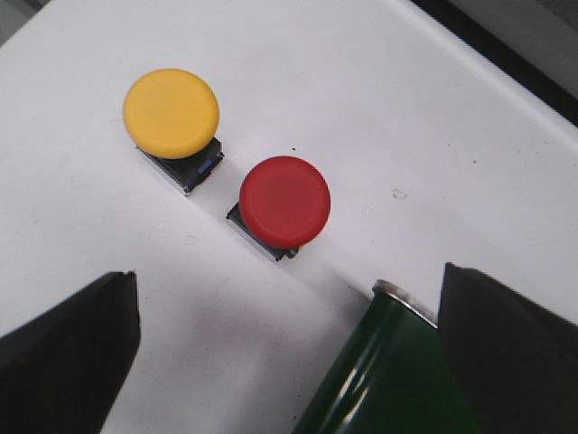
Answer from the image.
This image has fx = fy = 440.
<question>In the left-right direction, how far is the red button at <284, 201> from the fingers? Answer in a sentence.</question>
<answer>I need to move sideways to line up with the red button at <284, 201>, and the move is 0.1cm left.</answer>
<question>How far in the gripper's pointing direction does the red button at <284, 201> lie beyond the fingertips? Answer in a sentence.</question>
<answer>In the gripper's forward direction, the gap from the tips to the red button at <284, 201> measures 7.4cm.</answer>
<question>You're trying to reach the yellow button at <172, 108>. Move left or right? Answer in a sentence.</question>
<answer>In the photo, the yellow button at <172, 108> is found to the left of the gripper.</answer>
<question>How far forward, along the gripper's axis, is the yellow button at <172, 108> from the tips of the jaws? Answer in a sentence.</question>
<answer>In the gripper's forward direction, the gap from the tips to the yellow button at <172, 108> measures 8.8cm.</answer>
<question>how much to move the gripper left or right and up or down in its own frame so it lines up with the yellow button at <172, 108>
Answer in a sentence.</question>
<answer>To line the gripper up with the yellow button at <172, 108> in its own frame, it should move 4.7cm left and 4.2cm up.</answer>
